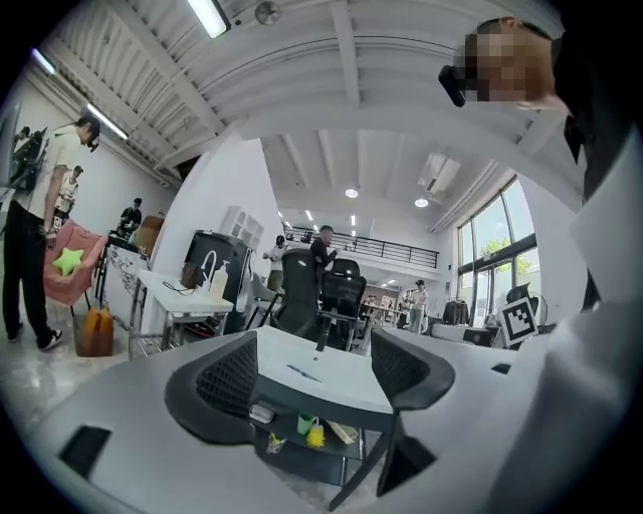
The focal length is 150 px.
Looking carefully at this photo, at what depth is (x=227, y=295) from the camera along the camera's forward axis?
1.401 m

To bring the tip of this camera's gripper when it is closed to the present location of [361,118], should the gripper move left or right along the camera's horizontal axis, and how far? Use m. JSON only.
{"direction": "right", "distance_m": 0.400}

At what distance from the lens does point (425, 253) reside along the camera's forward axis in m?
6.007

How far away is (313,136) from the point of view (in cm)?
499.2

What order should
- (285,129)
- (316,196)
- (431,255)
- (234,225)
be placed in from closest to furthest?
(285,129) < (234,225) < (431,255) < (316,196)

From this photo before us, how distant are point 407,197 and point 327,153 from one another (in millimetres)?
3956

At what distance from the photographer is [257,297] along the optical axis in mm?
1584

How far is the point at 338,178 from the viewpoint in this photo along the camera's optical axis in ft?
22.140

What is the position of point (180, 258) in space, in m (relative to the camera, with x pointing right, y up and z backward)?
(-1.430, -0.008, -1.260)

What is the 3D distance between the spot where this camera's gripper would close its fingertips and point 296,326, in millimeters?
862

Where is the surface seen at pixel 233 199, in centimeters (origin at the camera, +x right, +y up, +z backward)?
(-169.6, 117.3, -271.1)

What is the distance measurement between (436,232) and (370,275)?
3.733 m

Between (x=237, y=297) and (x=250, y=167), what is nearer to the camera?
(x=237, y=297)

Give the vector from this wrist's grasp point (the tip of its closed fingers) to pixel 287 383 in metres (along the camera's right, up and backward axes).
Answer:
(-0.101, -0.332, -0.271)

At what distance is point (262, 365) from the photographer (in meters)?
0.436

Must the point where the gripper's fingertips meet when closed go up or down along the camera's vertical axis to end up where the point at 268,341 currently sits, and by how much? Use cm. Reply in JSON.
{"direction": "down", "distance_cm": 34.5}

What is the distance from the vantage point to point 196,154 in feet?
6.281

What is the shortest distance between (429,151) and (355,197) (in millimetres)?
3731

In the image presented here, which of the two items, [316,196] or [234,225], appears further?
[316,196]

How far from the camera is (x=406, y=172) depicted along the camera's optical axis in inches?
190.78

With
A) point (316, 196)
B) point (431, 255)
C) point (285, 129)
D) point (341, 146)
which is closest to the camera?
point (285, 129)

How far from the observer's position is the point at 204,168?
4.313 ft

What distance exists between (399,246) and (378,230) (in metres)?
1.197

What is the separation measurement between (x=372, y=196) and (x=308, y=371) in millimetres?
7555

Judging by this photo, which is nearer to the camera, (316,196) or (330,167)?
(330,167)

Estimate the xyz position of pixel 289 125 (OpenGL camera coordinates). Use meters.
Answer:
(-0.321, 1.482, -1.380)

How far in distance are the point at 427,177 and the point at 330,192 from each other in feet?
14.359
